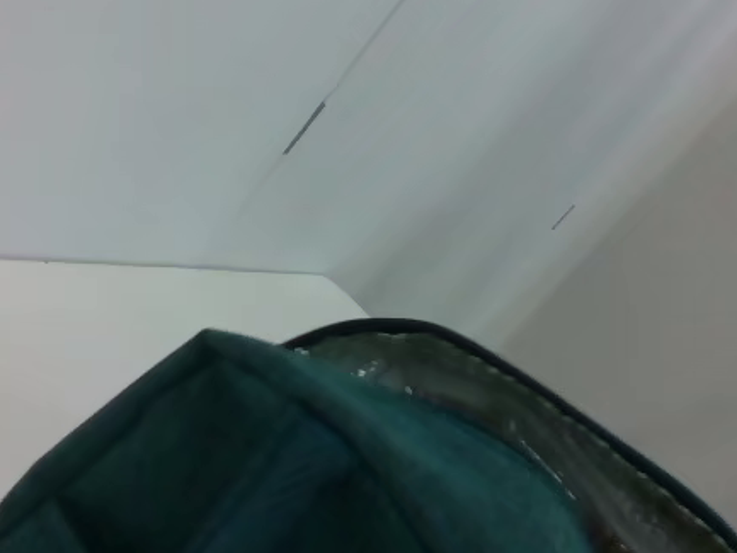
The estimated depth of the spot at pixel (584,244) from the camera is 174.8 centimetres.
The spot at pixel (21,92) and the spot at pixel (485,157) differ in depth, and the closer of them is the spot at pixel (21,92).
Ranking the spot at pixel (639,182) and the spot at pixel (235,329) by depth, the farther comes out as the spot at pixel (639,182).
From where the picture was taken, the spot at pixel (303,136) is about 69.5 centimetres away.
